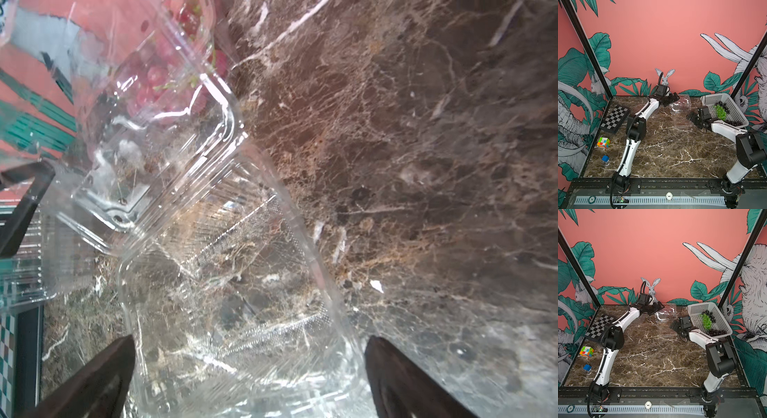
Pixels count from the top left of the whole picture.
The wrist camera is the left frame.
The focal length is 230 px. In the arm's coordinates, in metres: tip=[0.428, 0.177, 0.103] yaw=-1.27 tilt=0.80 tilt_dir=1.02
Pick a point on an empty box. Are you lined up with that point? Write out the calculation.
Empty box: at (234, 289)
Where the gripper would land if lowered straight down: (318, 303)
Gap right in the picture ≈ -0.074 m
Gap up in the picture ≈ 0.002 m
Picture right, in the arm's axes = (cos(yaw), sin(yaw)) = (cos(-1.27), sin(-1.27)) = (0.296, -0.955)
Picture up, in the arm's axes = (-sin(yaw), cos(yaw)) = (0.955, 0.296)
Move = gap right × picture right + gap up × picture up = -0.074 × (0.296, -0.955) + 0.002 × (0.955, 0.296) = (-0.020, 0.071) m
Target = tip + move = (0.428, 0.177) + (-0.020, 0.071) = (0.408, 0.248) m
Length of the move = √((-0.020)² + 0.071²) = 0.074 m
Lined up (within 0.02 m)? 0.074 ≥ 0.02, so no
